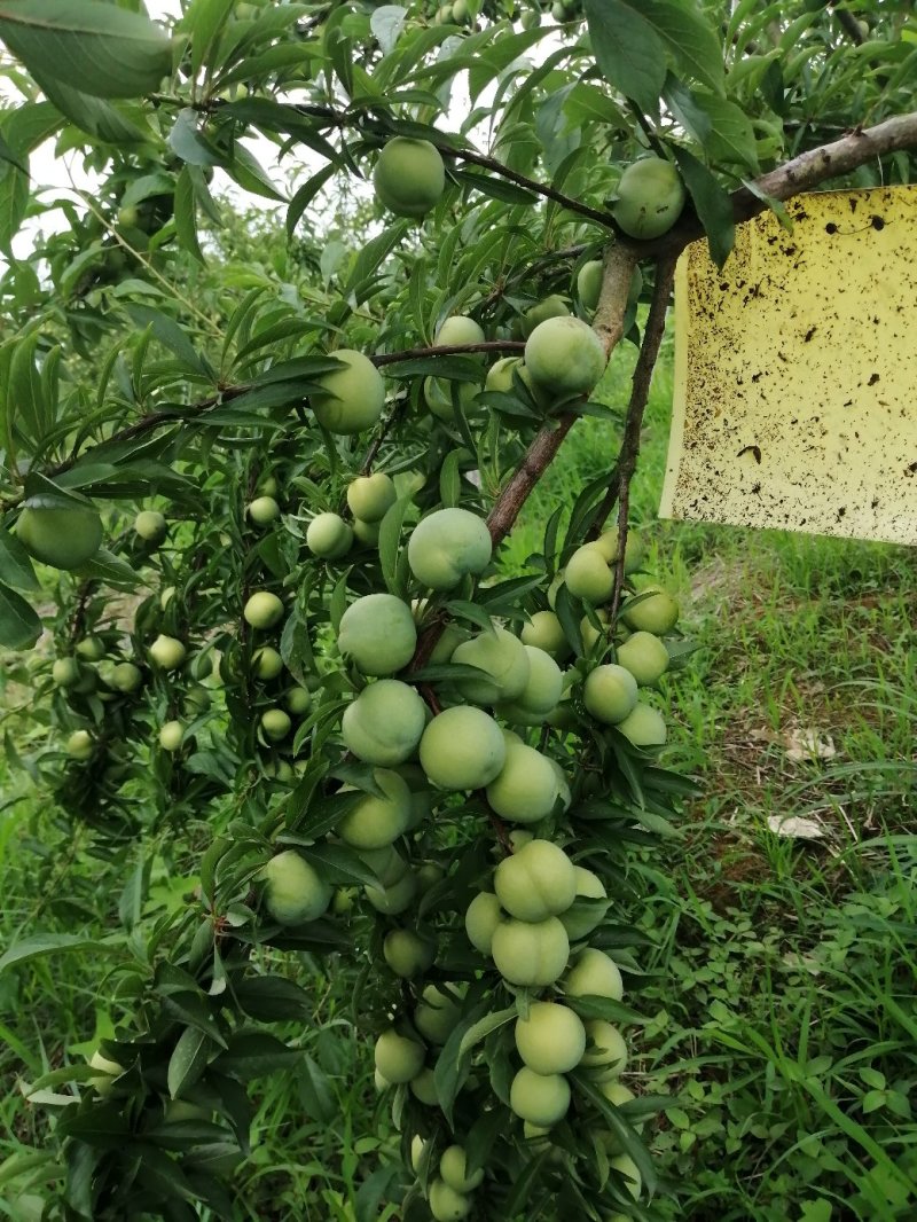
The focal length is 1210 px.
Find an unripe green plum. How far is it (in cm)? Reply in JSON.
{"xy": [384, 722], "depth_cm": 50.2}
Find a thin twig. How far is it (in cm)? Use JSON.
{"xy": [637, 418], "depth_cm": 66.0}
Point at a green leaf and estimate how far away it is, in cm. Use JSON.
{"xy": [708, 204], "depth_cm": 62.2}
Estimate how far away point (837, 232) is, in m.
0.741
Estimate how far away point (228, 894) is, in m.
0.553
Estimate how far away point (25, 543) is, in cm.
51.0
